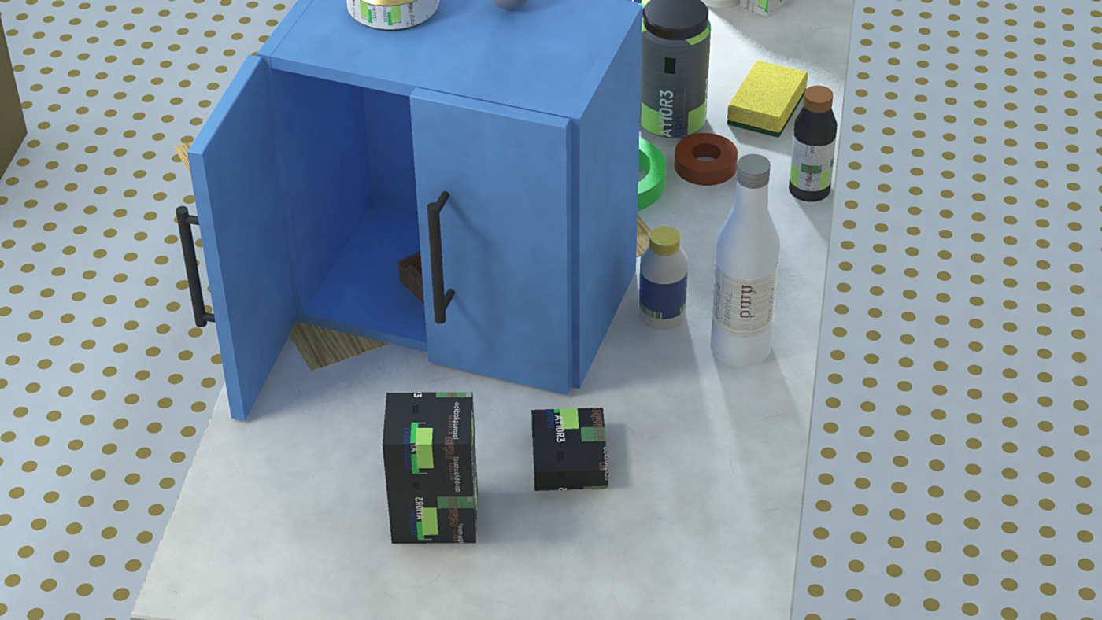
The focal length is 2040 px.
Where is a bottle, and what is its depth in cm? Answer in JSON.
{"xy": [813, 146], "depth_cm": 213.7}
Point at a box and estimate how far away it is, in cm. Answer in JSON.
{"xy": [569, 449], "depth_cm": 188.6}
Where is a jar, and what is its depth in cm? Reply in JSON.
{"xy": [674, 67], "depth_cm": 220.0}
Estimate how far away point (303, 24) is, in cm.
186.7
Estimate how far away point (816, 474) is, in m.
3.004
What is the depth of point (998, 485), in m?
2.984
